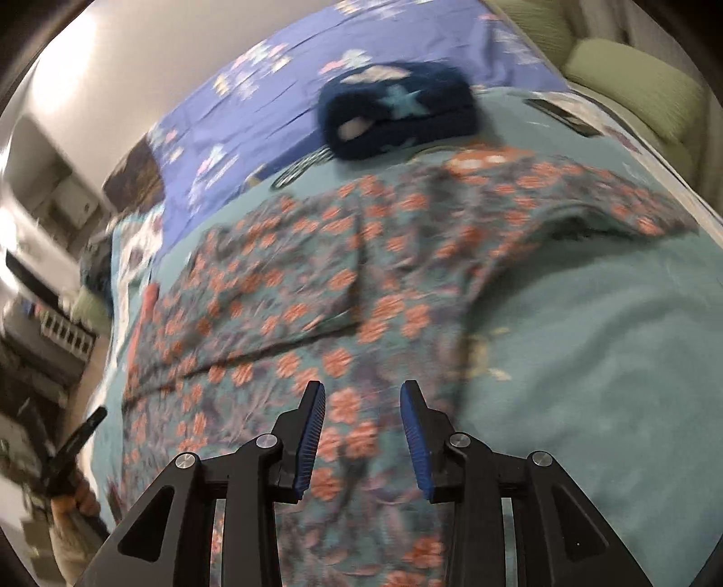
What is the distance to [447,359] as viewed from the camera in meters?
0.131

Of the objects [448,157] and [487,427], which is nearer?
[487,427]

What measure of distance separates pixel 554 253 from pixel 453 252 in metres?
0.070

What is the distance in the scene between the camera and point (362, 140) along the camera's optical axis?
0.278m

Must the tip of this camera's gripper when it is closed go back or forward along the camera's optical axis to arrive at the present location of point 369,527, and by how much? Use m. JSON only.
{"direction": "back", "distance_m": 0.022}

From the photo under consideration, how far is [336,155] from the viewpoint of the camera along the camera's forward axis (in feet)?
0.973

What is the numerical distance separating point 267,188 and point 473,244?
37.0cm

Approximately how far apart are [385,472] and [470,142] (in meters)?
0.323

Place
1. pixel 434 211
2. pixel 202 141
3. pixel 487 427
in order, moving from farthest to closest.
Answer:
pixel 202 141 > pixel 434 211 > pixel 487 427

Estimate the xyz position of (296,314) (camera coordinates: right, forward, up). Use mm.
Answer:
(-49, 204, 3)

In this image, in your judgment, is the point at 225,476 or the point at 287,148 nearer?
the point at 225,476

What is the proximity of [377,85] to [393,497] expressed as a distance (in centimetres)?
37.2

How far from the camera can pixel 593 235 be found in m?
0.139

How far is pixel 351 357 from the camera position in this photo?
6.54 inches

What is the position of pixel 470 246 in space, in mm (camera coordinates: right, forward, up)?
(69, 165, 46)

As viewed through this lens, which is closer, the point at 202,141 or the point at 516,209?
the point at 516,209

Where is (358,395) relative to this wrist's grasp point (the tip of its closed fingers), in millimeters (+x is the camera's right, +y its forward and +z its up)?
(-4, 21, -7)

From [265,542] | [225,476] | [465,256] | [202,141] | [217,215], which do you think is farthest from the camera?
[202,141]

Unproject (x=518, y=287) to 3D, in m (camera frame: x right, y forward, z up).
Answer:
(0.092, 0.146, 0.018)

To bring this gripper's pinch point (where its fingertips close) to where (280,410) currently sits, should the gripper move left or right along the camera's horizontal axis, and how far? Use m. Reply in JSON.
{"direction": "left", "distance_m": 0.054}

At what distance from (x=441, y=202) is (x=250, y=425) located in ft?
0.696

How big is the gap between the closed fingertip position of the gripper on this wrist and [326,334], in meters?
0.065

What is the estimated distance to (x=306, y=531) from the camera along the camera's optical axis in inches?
4.58

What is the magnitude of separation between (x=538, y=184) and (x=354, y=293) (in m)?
0.184

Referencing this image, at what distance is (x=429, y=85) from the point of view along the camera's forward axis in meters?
0.218

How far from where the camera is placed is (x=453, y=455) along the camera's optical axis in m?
0.072

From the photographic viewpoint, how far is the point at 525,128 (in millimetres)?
258
